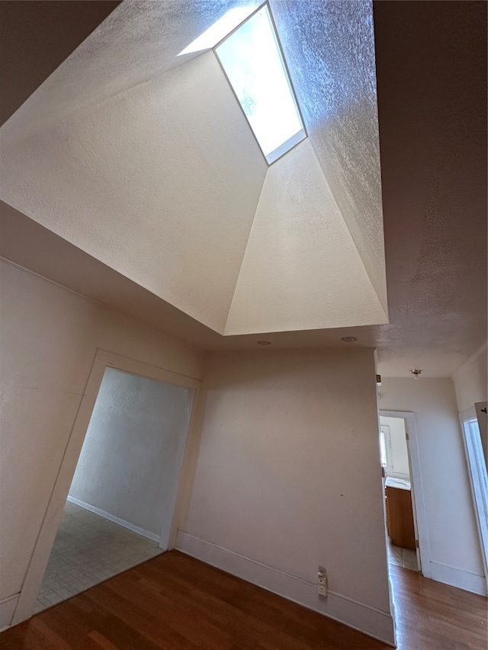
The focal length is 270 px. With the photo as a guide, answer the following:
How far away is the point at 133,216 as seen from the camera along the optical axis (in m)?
1.75

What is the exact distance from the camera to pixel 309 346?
2893 millimetres

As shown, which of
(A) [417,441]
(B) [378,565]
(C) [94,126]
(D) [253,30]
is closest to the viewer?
(C) [94,126]

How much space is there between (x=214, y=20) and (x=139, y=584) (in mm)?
3911

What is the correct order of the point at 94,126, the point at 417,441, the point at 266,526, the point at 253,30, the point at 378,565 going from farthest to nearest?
1. the point at 417,441
2. the point at 266,526
3. the point at 378,565
4. the point at 253,30
5. the point at 94,126

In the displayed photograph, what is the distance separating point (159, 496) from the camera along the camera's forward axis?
3266 millimetres

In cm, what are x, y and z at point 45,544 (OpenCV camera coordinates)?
(-146, 161, 196)

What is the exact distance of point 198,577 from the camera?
2.54m

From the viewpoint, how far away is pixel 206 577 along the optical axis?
2.54 m

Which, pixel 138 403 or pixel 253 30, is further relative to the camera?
pixel 138 403

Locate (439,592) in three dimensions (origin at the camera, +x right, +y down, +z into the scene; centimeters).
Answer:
(204, 279, 278)

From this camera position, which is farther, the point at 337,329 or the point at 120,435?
the point at 120,435

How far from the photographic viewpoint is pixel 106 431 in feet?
13.5

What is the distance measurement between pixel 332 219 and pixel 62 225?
1896 mm

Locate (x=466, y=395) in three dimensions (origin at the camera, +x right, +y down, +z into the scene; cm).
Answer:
(255, 81, 306)

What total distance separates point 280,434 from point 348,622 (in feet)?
4.84

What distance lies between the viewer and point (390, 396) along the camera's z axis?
3.87 meters

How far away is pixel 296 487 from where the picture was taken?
2.63 meters

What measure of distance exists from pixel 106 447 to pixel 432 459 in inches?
178

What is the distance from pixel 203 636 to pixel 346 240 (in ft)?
10.2

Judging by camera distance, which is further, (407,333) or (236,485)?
(236,485)

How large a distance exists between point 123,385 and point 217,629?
10.1 ft

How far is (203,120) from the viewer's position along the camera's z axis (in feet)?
5.96
